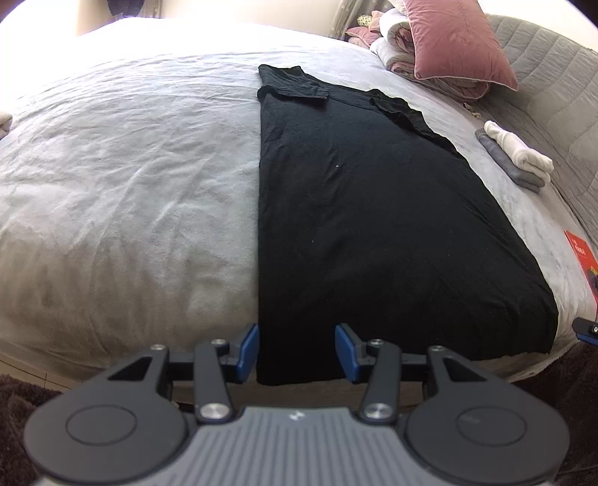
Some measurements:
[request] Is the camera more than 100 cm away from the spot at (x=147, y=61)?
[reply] No.
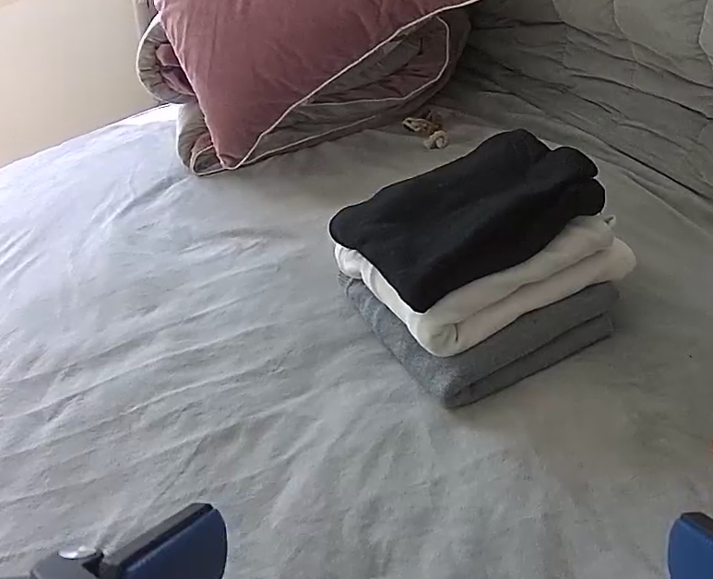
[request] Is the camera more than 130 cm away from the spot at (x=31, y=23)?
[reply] Yes.
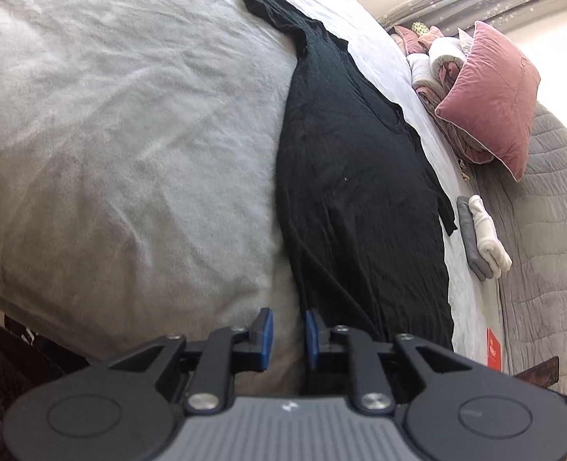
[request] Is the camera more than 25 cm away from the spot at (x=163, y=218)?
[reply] No.
